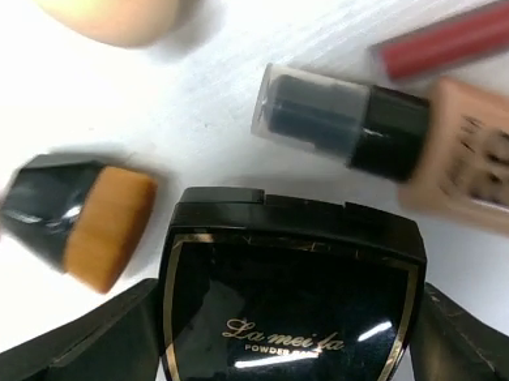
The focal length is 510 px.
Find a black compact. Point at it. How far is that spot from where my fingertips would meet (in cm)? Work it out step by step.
Where the fingertips would meet: at (286, 293), depth ≈ 14.9 cm
Black compact: at (290, 302), depth ≈ 12.5 cm
Forward = object depth - fingertip depth = 12.5 - 14.9 = -2.4 cm
Right of the fingertips ≈ 0.2 cm
Down from the fingertips ≈ -0.1 cm
Distance = √(forward² + right² + down²) = √((-2.4)² + 0.2² + (-0.1)²) = 2.4 cm
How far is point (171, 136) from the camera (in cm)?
15.7
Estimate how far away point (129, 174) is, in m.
0.153
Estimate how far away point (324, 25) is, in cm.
13.8
